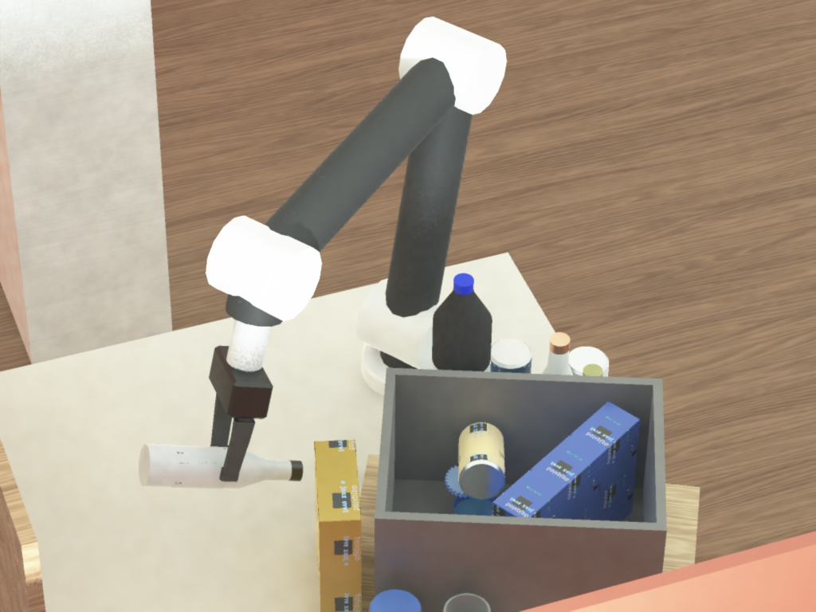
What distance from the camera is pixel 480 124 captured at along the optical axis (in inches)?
225.60

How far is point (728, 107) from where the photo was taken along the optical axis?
5.78 metres

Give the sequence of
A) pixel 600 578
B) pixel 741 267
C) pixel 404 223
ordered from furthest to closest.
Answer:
pixel 741 267, pixel 404 223, pixel 600 578

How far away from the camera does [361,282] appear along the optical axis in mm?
5362

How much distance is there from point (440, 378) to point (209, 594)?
0.46 meters

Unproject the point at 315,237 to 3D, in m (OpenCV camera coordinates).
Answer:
(-0.127, -0.095, 3.786)

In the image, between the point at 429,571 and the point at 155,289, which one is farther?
the point at 155,289

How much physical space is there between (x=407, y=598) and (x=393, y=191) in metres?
1.87

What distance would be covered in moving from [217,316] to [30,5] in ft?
2.88

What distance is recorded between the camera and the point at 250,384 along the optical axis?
12.432 ft

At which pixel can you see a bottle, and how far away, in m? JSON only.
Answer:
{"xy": [208, 468], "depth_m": 3.866}

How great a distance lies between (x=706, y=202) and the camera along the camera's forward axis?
18.215ft

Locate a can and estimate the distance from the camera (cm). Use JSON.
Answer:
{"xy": [481, 460], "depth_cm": 391.6}

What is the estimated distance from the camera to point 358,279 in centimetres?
536.9

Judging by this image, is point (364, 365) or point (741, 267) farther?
point (741, 267)

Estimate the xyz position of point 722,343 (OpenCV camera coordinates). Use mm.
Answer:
(600, 71, 5243)

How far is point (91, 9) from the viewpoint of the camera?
4691mm

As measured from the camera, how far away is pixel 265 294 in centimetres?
372.2

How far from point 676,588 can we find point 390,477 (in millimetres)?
738
